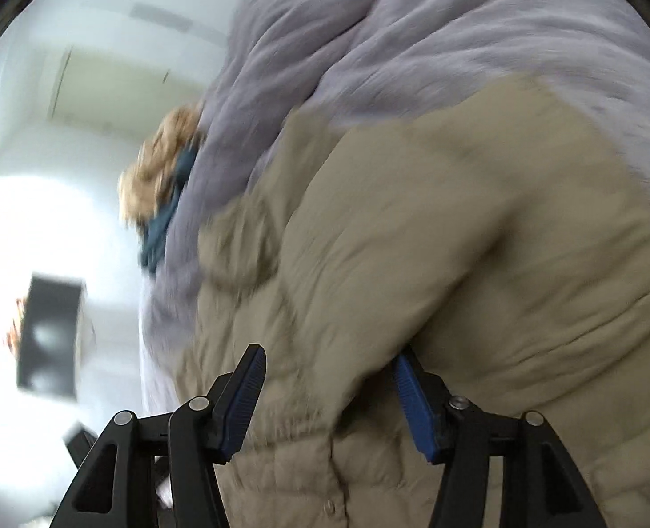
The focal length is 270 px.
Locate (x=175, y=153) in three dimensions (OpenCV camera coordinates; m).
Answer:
(-0.558, -0.424, 0.853)

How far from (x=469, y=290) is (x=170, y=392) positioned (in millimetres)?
616

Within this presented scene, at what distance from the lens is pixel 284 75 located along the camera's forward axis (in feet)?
1.201

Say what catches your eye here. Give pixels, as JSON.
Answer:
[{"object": "dark screen", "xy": [50, 333]}]

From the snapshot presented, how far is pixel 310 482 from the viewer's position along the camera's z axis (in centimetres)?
17.0

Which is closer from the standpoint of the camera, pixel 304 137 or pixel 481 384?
pixel 481 384

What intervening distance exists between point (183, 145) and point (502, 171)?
1051 millimetres

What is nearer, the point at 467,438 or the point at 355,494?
the point at 467,438

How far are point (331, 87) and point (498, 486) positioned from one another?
432mm

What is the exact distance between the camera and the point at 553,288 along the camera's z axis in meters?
0.086

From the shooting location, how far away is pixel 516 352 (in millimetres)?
94

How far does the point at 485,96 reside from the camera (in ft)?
0.425

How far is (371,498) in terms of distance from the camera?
13.2 centimetres

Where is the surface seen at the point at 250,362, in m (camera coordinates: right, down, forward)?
(-0.030, 0.039, 0.100)

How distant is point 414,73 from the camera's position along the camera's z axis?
214 mm

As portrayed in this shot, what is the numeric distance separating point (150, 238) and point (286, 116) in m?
0.700

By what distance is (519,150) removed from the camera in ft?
0.360

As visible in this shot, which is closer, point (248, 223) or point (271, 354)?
point (271, 354)
